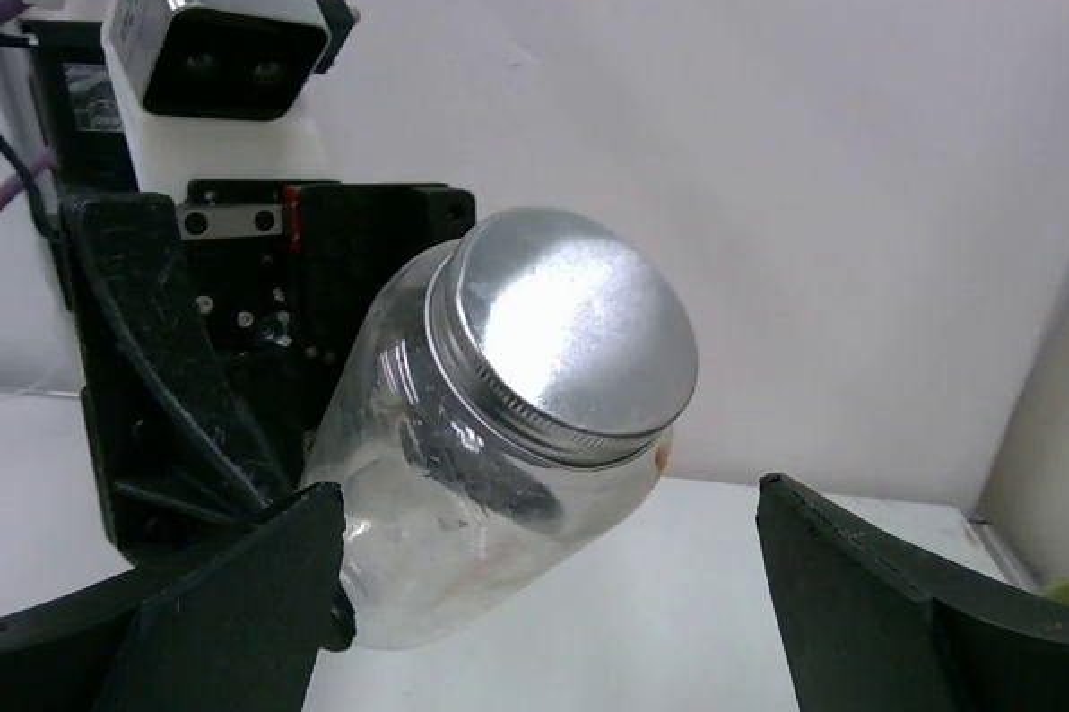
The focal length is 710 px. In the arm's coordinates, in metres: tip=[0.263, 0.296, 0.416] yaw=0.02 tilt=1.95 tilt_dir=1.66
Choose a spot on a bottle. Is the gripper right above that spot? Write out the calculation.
Bottle: at (521, 373)
Where the gripper would land: (552, 493)
Offset right in the image ≈ -0.009 m
Offset up in the image ≈ -0.012 m, ignoring height (the point only appears above the landing spot because of the viewpoint)
Image right, in the arm's axes = (cos(yaw), sin(yaw)) = (cos(0.02), sin(0.02)) = (1.000, 0.020)
Image up, in the arm's axes = (-sin(yaw), cos(yaw)) = (-0.020, 1.000)
Move = offset right × image right + offset up × image up = -0.009 × (1.000, 0.020) + (-0.012) × (-0.020, 1.000) = (-0.009, -0.012) m
Target = tip + move = (0.263, 0.296) + (-0.009, -0.012) = (0.254, 0.284) m
Length of the move = √((-0.009)² + (-0.012)²) = 0.015 m
Lined up (within 0.02 m)? 0.015 < 0.02, so yes
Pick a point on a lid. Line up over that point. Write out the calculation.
Lid: at (560, 334)
Where the gripper would land: (552, 493)
Offset right in the image ≈ -0.003 m
Offset up in the image ≈ 0.000 m
Image right, in the arm's axes = (cos(yaw), sin(yaw)) = (cos(0.02), sin(0.02)) = (1.000, 0.020)
Image up, in the arm's axes = (-sin(yaw), cos(yaw)) = (-0.020, 1.000)
Move = offset right × image right + offset up × image up = -0.003 × (1.000, 0.020) + 0.000 × (-0.020, 1.000) = (-0.003, 0.000) m
Target = tip + move = (0.263, 0.296) + (-0.003, 0.000) = (0.260, 0.296) m
Length of the move = √((-0.003)² + 0.000²) = 0.003 m
Already lined up (within 0.02 m)? 0.003 < 0.02, so yes
